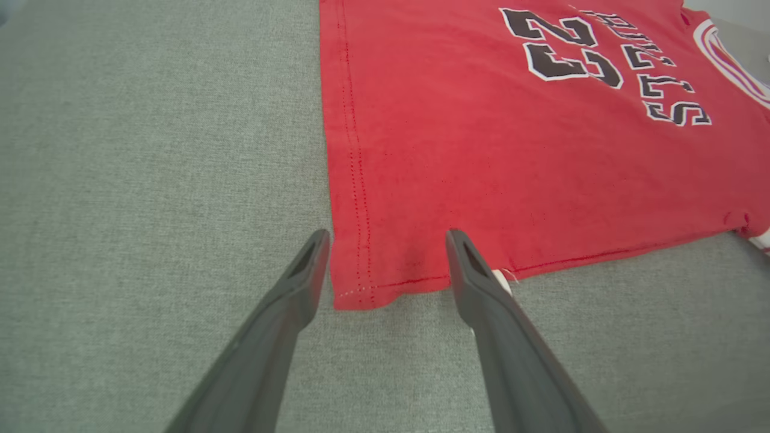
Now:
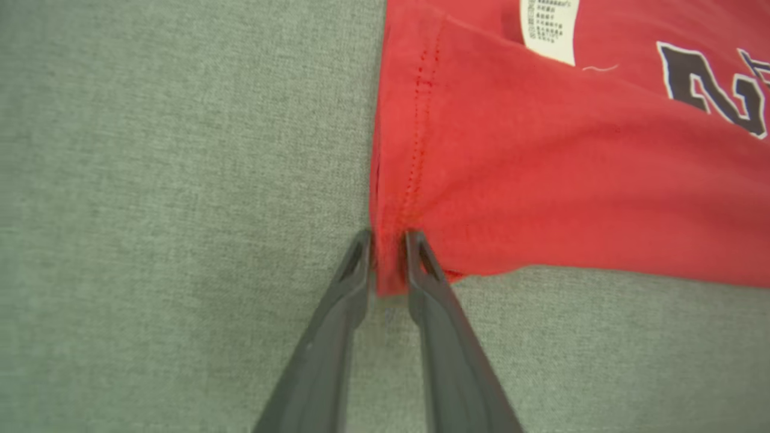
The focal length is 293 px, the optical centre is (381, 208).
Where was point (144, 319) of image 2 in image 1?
[155, 355]
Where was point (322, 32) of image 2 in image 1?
[272, 138]
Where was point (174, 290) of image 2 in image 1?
[175, 332]
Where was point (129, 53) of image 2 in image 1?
[139, 171]
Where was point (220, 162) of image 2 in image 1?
[203, 240]
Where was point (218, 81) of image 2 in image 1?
[200, 183]
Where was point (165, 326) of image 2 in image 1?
[169, 358]
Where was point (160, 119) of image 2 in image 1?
[162, 214]
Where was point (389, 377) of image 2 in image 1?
[331, 385]
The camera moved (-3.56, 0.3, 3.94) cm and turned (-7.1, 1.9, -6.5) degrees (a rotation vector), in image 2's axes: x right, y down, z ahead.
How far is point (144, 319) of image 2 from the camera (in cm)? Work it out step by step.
Same point in image 1: (155, 355)
Lens distortion: small
Without the rotation = (155, 355) rotated by (7.1, -1.9, 6.5) degrees = (137, 289)
Disparity in y = 289 - 319 = -30 px
Pixels from centre = 289 - 208 = 81 px
Depth = (focal length * move down - pixels from centre * move ahead) / disparity = (293 * 0.3 - 81 * 3.94) / (-30) = (87.9 - 319.14) / (-30) = -231.24 / (-30) = 7.7 cm
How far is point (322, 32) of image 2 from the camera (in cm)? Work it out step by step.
Same point in image 1: (272, 138)
Lens distortion: small
Without the rotation = (272, 138) rotated by (7.1, -1.9, 6.5) degrees = (267, 84)
Disparity in x = 267 - 322 = -55 px
Pixels from centre = 267 - 381 = -114 px
Depth = (focal length * move right - pixels from centre * move ahead) / disparity = (293 * (-3.56) - (-114) * 3.94) / (-55) = (-1043.08 - (-449.16)) / (-55) = -593.92 / (-55) = 10.8 cm
